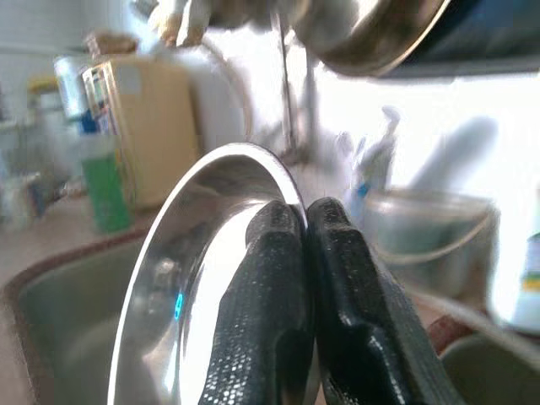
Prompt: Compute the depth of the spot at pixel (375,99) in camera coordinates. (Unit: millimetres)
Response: roughly 421 millimetres

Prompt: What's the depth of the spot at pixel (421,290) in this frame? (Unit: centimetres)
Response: roughly 31.4 centimetres

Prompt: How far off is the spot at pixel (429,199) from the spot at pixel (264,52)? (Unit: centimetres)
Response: roughly 34.6 centimetres

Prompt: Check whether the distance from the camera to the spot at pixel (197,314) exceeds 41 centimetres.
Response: no

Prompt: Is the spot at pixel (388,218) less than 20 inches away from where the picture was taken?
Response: yes

